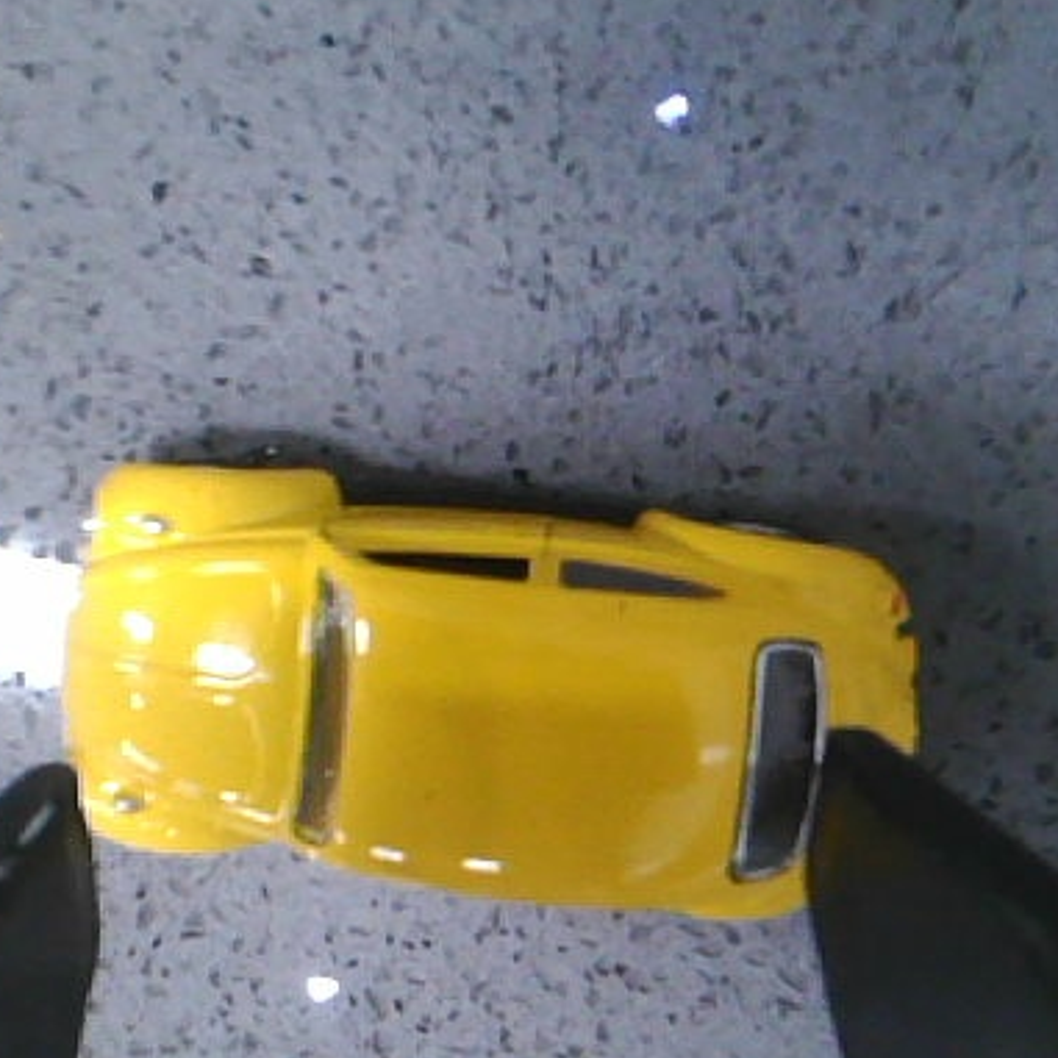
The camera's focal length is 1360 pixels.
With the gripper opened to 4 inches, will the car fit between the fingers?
Yes
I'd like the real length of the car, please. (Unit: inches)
3.9
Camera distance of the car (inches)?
5.8
